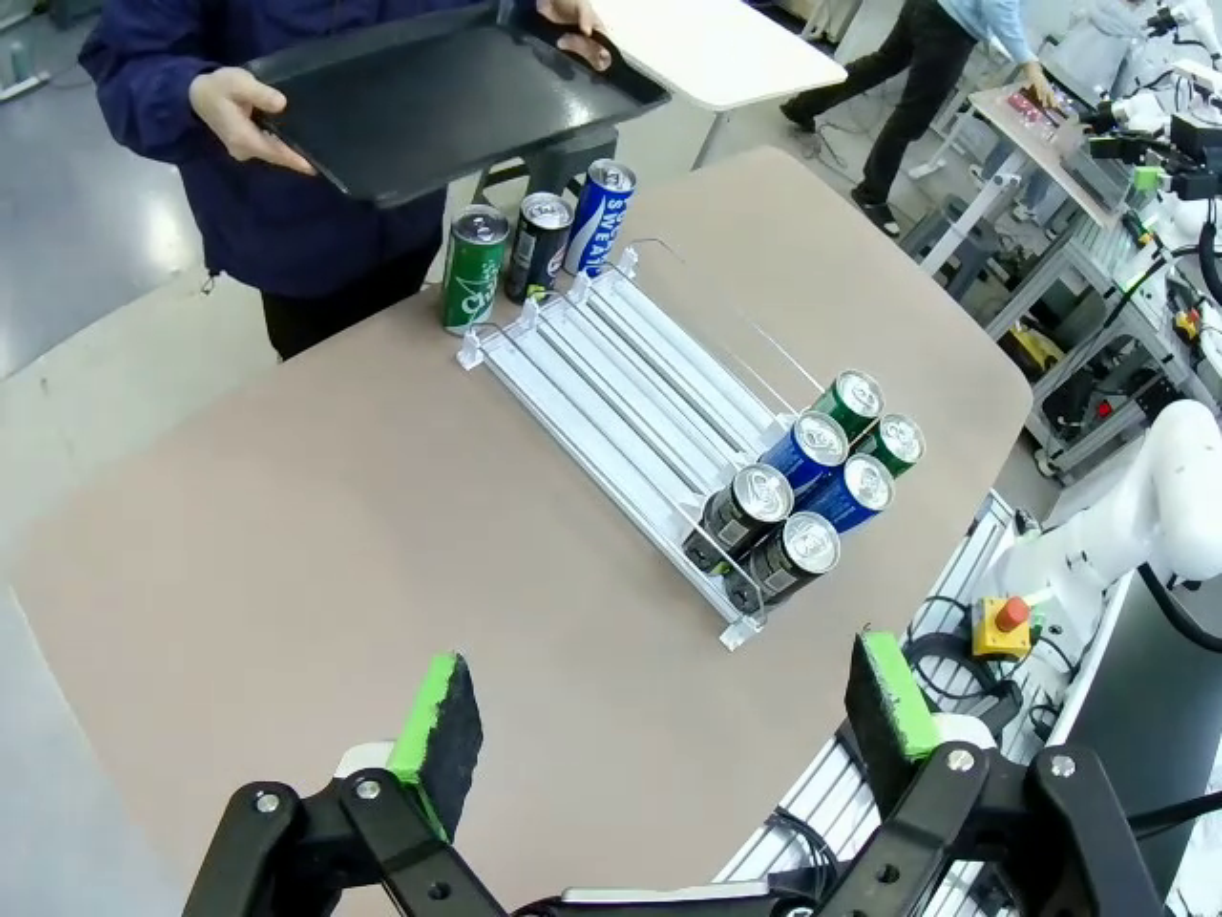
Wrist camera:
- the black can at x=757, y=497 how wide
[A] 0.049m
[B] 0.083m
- [A] 0.049m
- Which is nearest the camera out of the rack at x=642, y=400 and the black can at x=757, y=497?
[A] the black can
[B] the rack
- [A] the black can
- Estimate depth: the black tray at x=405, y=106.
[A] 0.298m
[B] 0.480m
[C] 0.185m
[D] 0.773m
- [B] 0.480m
